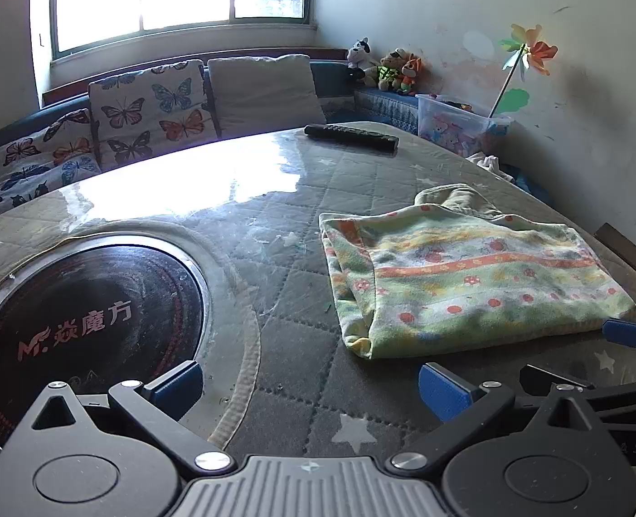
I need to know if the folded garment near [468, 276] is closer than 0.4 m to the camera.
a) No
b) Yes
b

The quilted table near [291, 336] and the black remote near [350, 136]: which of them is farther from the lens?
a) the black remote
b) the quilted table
a

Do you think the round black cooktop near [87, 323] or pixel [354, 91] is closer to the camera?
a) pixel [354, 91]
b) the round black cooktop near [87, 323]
b

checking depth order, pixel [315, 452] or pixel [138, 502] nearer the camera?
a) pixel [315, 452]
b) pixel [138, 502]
b

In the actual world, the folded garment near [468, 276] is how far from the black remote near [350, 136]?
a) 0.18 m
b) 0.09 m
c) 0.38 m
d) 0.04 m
c

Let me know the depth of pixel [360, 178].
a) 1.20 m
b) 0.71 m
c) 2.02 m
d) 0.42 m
d

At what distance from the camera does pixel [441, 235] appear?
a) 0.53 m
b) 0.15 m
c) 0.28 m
c

